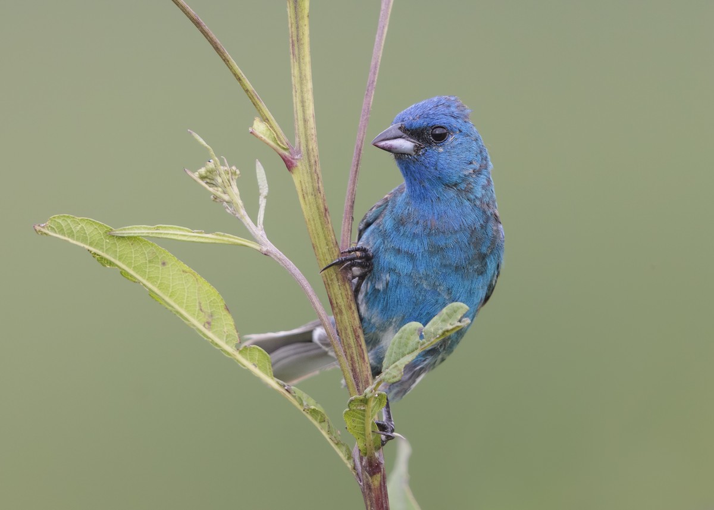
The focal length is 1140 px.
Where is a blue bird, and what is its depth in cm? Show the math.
Pixel: (413, 246)
Edges: (293, 381), (469, 110)
Apparent size = √((469 - 293)² + (381 - 110)²) = 323 px
Real size ≈ 9.9 cm
Distance = focal length × real size / apparent size = 1140 × 9.9 / 323 = 34.9 cm
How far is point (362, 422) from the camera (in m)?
0.231
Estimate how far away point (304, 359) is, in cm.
38.3
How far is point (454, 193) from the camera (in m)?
0.353
